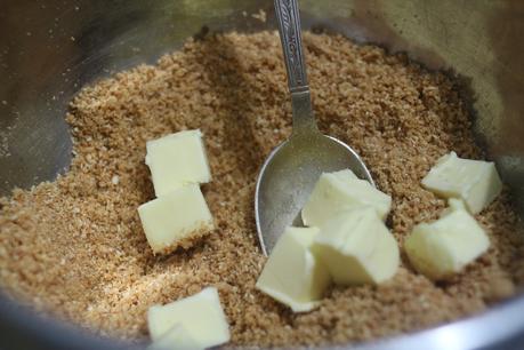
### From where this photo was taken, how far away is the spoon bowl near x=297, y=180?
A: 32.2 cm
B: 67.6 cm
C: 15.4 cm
A

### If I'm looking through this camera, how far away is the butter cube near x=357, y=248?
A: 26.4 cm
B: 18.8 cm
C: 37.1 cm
A

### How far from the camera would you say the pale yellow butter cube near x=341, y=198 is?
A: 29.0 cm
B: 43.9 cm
A

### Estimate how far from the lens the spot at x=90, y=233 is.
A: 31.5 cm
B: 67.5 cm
A

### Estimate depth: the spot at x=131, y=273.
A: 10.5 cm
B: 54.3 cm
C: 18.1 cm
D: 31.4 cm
D

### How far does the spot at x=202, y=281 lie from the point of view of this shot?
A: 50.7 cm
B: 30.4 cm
B

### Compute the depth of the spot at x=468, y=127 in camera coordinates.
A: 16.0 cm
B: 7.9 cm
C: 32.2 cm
C

